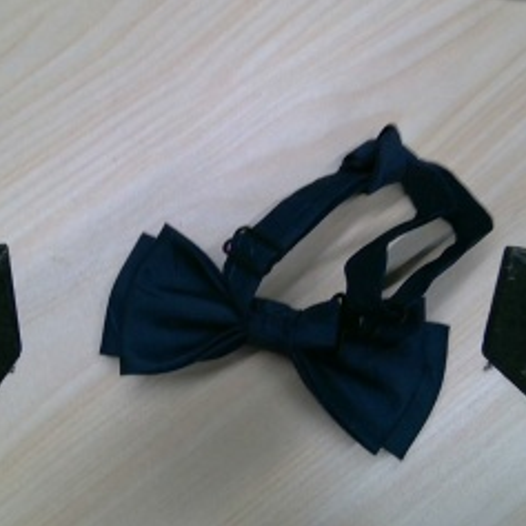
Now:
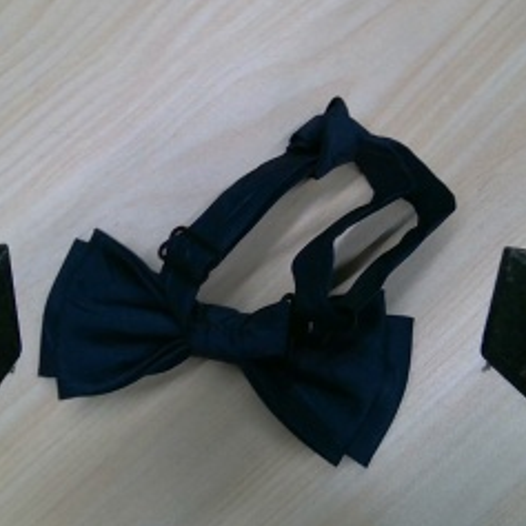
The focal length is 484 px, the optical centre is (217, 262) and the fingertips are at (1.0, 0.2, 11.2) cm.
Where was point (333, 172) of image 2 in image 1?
[382, 190]
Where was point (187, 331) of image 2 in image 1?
[246, 320]
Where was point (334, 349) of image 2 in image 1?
[379, 346]
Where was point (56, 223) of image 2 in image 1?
[124, 218]
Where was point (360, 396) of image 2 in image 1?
[399, 392]
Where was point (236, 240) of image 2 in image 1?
[295, 241]
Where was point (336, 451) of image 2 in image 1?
[375, 442]
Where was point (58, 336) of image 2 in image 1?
[122, 318]
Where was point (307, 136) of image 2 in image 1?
[362, 156]
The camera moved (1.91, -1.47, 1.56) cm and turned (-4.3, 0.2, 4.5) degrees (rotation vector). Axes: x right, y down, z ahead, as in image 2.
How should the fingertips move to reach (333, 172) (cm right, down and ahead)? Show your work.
Match in image 1: (382, 190)
Lens distortion: small
Without the rotation = (382, 190) rotated by (4.3, -0.2, -4.5) degrees = (375, 140)
Parallax in x = 375 - 333 = 42 px
Pixels from centre = 375 - 217 = 158 px
Depth = (focal length × move right - pixels from centre × move ahead) / parallax = (484 × 1.91 - 158 × 1.56) / 42 = (924.44 - 246.48) / 42 = 677.96 / 42 = 16.1 cm
Right of the camera = (x - centre x) × depth / focal length = (333 - 217) × 16.1 / 484 = 3.9 cm
Down from the camera = (y - centre y) × depth / focal length = (172 - 262) × 16.1 / 484 = -3.0 cm
From the fingertips = (right, down, depth) - fingertips = (3.9, -3.0, 16.1) - (1.0, 0.2, 11.2) = (2.9, -3.2, 4.9) cm
Is that point where the fingertips would close? no
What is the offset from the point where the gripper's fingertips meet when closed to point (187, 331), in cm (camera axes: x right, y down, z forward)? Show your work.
Match in image 1: (246, 320)
Lens distortion: small
Without the rotation = (246, 320) rotated by (4.3, -0.2, -4.5) degrees = (247, 281)
Parallax in x = 247 - 187 = 60 px
Pixels from centre = 247 - 217 = 30 px
Depth = (focal length × move right - pixels from centre × move ahead) / parallax = (484 × 1.91 - 30 × 1.56) / 60 = (924.44 - 46.8) / 60 = 877.64 / 60 = 14.6 cm
Right of the camera = (x - centre x) × depth / focal length = (187 - 217) × 14.6 / 484 = -0.9 cm
Down from the camera = (y - centre y) × depth / focal length = (331 - 262) × 14.6 / 484 = 2.1 cm
From the fingertips = (right, down, depth) - fingertips = (-0.9, 2.1, 14.6) - (1.0, 0.2, 11.2) = (-1.9, 1.9, 3.4) cm
Is that point where the fingertips would close? no
